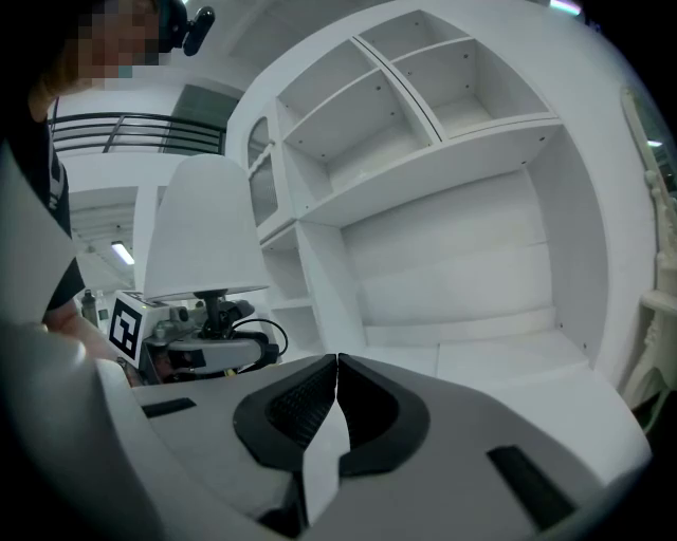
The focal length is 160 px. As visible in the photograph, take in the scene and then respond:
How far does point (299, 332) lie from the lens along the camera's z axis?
2.254ft

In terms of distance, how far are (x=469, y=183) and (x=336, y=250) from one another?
19.35 inches

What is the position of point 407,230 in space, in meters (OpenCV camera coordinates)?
(0.231, -0.136, 0.505)

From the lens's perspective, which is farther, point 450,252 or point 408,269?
point 408,269

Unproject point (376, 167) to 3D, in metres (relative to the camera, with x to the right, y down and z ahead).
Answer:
(0.135, -0.381, 0.517)

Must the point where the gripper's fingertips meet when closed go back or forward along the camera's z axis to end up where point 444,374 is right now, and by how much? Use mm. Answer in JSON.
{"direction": "forward", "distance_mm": 205}

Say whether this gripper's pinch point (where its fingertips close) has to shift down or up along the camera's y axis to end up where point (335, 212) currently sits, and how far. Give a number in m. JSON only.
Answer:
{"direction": "up", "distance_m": 0.227}

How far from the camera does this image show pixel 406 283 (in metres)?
0.53

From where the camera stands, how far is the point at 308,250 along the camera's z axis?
1.506ft

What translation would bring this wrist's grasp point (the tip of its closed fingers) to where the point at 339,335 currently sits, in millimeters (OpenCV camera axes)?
(7, 154, 387)

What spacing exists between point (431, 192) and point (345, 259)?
37.6 centimetres

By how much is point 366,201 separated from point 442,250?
0.28 metres

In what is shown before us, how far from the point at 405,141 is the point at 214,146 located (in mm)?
2664

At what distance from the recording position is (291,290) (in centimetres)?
70.0

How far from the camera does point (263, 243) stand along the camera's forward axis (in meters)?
0.56

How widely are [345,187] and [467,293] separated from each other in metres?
0.47

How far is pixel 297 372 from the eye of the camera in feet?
0.26

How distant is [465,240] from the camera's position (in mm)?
404

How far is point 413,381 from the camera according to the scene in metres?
0.07

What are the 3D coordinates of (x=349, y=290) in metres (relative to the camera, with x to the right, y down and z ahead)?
(0.040, 0.071, 0.596)

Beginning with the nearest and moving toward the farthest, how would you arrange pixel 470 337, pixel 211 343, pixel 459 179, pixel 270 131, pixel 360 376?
1. pixel 360 376
2. pixel 211 343
3. pixel 459 179
4. pixel 470 337
5. pixel 270 131

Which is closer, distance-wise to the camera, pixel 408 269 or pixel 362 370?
pixel 362 370

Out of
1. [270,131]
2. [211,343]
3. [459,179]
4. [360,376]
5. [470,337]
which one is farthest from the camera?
[270,131]

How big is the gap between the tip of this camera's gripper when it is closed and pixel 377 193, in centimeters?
39.2

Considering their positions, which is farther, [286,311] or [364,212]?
[286,311]

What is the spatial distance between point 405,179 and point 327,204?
20.0 centimetres

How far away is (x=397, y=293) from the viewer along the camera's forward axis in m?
0.56
